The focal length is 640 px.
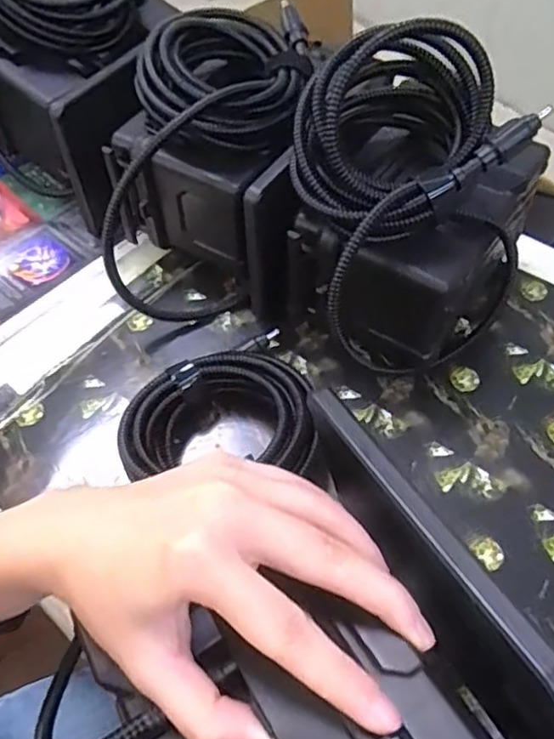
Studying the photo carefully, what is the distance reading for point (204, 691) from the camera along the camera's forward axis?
22.5 centimetres

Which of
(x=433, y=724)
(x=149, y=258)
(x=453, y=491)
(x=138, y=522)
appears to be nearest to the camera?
(x=433, y=724)

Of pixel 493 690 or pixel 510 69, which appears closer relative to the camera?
pixel 493 690

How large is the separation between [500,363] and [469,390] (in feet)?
0.110

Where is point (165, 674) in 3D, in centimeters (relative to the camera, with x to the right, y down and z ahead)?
(-4.0, 10.9, 22.6)

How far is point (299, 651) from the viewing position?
0.208m

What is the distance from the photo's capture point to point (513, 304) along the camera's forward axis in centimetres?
47.0

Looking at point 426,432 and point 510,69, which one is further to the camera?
point 510,69

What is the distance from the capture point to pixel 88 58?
50.6cm

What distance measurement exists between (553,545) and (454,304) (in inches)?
6.04

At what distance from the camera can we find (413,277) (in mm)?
367

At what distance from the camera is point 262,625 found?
20.9cm

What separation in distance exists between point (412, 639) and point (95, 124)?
40.2 centimetres

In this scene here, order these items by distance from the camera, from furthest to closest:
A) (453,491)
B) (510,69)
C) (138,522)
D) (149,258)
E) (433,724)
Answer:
(510,69) → (149,258) → (453,491) → (138,522) → (433,724)

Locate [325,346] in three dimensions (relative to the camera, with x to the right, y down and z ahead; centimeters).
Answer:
(3.5, -1.6, 45.8)

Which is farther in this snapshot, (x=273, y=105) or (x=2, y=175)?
(x=2, y=175)

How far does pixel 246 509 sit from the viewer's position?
23.3 cm

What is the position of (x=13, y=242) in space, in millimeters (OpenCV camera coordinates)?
(-214, -103, 527)

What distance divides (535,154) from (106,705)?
474 millimetres

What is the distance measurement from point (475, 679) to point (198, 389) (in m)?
0.236

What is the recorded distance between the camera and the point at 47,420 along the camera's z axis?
1.414ft

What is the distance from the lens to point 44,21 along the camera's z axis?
48.5 centimetres

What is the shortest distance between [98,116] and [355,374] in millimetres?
258
